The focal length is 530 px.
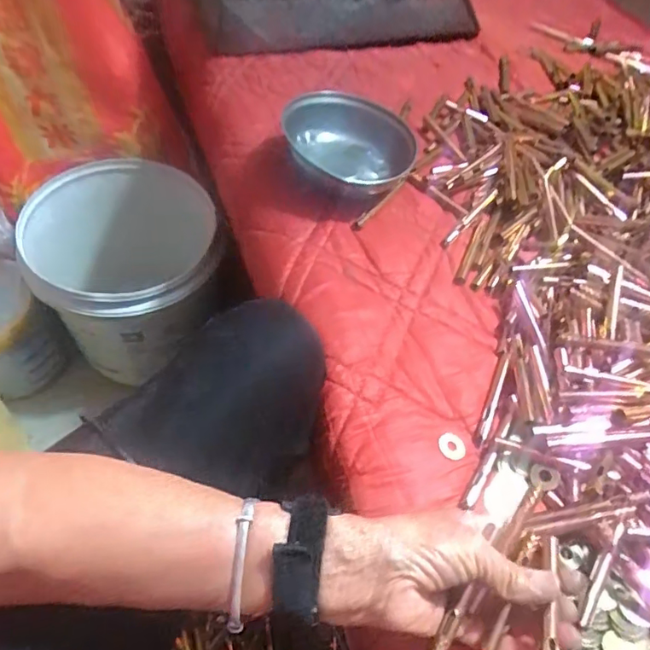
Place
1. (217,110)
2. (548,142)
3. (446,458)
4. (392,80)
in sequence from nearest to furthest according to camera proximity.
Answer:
(446,458)
(548,142)
(392,80)
(217,110)

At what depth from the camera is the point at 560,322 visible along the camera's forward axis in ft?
1.509

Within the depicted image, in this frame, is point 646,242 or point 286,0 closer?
point 646,242

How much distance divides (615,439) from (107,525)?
13.78 inches

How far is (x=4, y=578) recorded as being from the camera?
27.1cm

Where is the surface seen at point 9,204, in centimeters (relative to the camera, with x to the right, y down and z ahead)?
(-46.7, -17.9, 77.9)

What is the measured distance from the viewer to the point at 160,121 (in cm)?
89.5

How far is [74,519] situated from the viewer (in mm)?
278

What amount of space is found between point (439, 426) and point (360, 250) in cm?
18.9

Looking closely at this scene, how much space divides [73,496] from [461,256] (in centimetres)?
39.4

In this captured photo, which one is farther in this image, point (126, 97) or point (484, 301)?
point (126, 97)

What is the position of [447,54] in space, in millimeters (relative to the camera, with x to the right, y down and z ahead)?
(173, -382, 741)

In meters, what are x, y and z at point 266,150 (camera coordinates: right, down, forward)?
(-0.066, -0.196, 0.589)

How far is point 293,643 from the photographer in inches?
25.79

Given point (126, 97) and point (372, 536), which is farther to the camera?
point (126, 97)

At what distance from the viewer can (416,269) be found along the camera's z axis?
0.511 m

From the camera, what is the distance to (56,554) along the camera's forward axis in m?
0.272

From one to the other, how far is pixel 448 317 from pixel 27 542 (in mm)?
363

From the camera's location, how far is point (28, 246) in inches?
32.03

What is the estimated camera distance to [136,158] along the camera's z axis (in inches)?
32.43

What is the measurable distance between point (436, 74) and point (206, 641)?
0.802 meters

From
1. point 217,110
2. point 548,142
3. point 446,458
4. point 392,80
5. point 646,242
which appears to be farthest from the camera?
point 217,110

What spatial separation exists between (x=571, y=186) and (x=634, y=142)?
0.146 m
